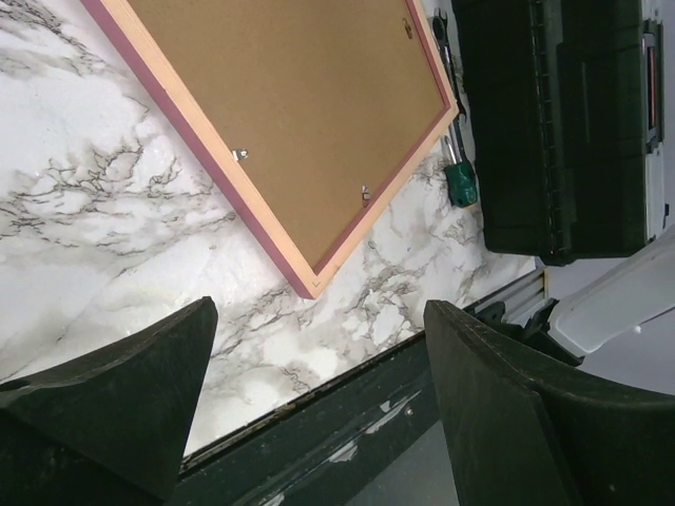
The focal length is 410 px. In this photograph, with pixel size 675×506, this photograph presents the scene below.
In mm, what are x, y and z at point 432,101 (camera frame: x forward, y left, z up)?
(504, -114, 192)

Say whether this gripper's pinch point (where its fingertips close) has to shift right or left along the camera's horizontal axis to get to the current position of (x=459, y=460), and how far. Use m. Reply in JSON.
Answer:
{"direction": "right", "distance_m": 0.039}

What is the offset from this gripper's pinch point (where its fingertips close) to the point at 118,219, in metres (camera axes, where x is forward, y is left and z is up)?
(0.116, 0.137, 0.044)

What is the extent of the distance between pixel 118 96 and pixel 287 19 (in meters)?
0.160

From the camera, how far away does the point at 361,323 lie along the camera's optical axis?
0.441 metres

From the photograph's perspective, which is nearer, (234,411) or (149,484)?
(149,484)

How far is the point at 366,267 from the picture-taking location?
444 mm

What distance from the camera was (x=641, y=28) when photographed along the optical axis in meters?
0.440

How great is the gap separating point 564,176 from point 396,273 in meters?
0.255

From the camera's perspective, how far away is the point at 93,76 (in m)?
0.252

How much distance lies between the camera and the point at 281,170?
0.345 metres

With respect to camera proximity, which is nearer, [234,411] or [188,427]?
[188,427]

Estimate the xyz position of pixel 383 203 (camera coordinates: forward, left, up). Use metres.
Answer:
(0.430, -0.045, 0.056)

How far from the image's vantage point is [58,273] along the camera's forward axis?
0.243 m

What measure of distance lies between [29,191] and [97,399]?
213mm

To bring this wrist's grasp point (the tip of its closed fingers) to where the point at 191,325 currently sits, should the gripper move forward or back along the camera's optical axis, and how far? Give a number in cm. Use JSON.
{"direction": "back", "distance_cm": 2.5}

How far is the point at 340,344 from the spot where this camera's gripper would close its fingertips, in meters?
0.277

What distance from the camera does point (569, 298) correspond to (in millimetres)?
513

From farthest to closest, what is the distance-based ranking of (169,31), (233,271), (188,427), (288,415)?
(288,415), (233,271), (169,31), (188,427)

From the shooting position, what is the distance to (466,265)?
604mm

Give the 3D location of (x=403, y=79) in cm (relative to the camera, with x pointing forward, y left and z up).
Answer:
(46.2, -7.1, 20.1)

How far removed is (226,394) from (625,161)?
1.660 feet

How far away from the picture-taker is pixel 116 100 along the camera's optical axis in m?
0.262

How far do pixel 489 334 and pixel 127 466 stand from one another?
9.0 cm

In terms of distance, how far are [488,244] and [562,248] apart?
0.113 meters

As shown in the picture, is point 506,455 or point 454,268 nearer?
point 506,455

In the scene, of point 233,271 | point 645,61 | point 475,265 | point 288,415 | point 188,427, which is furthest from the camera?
point 475,265
